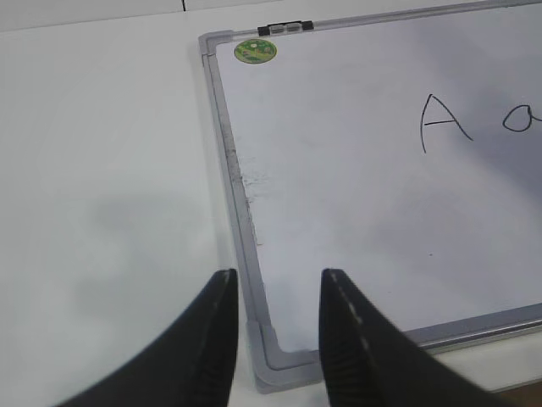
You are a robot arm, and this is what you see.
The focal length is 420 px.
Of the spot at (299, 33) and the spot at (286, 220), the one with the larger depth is the spot at (299, 33).
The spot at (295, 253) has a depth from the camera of 34.6 cm.
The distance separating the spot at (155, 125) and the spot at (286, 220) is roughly 18.9 cm.
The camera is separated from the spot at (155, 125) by 45.3 cm.
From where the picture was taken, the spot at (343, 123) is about 44.6 cm away.
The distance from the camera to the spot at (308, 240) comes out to 35.4 cm.
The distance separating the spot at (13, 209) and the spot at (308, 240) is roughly 27.0 cm.
